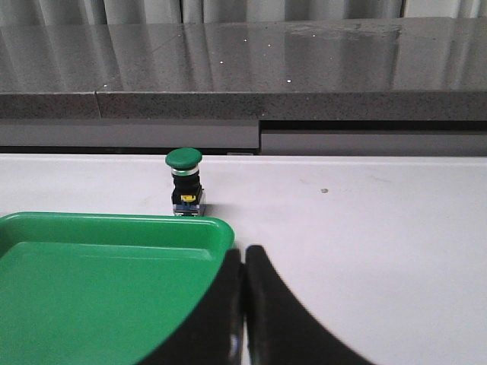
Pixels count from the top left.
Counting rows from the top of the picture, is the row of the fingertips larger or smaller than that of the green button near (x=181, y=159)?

Larger

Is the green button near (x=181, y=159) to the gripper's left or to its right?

Left

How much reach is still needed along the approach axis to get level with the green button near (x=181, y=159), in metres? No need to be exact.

0.27 metres

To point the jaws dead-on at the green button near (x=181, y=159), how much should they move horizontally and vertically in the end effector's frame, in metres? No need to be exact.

Left by 0.07 metres, down by 0.05 metres

